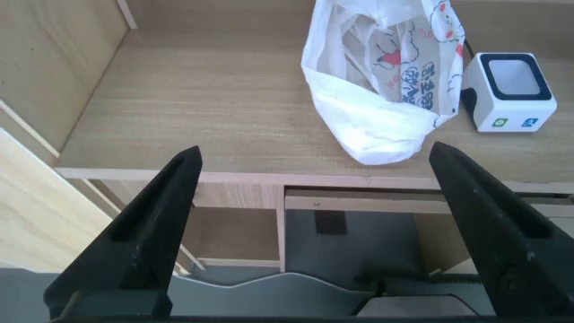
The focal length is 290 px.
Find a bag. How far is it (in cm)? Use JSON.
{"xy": [381, 62], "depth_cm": 53.0}
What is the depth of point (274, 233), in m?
0.977
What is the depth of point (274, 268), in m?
1.019
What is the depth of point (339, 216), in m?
1.127
